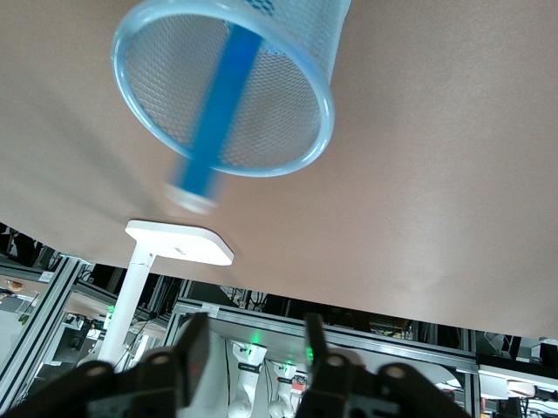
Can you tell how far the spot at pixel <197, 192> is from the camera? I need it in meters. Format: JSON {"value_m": 0.127}
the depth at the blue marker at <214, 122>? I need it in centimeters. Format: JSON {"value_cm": 12.9}
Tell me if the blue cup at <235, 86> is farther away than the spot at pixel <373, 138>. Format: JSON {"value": false}
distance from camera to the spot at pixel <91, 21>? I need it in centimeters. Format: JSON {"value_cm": 22.3}
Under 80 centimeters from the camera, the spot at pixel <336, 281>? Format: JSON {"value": true}
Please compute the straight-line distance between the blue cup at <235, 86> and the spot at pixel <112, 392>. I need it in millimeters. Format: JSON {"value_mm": 114}
